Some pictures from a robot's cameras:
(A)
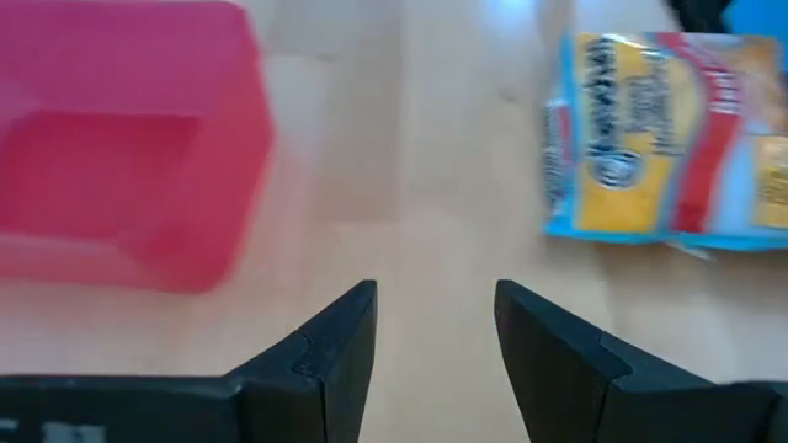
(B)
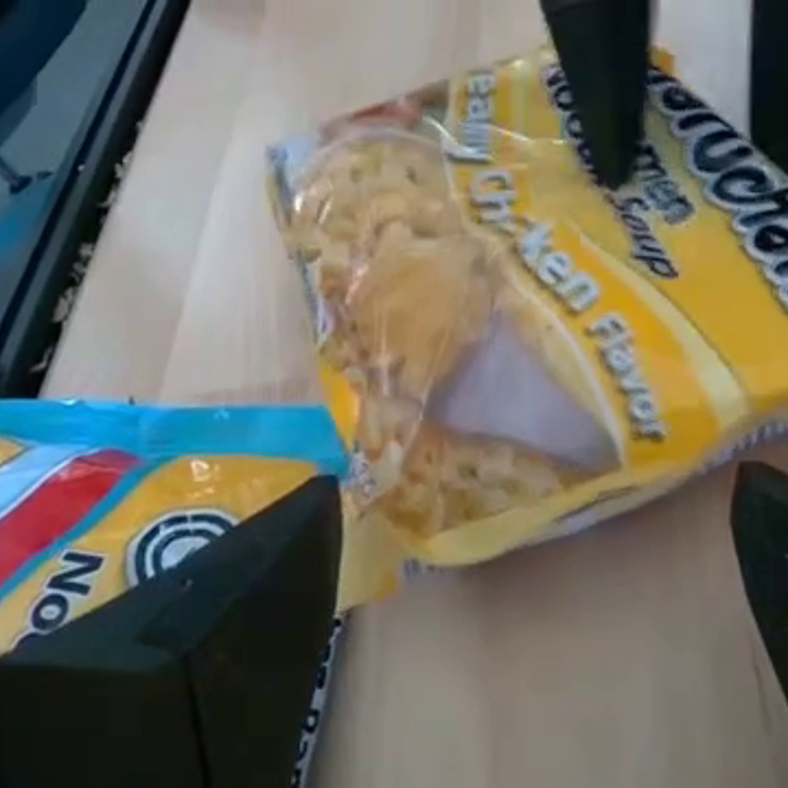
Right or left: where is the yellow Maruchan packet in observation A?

Right

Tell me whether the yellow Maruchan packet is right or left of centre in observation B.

Right

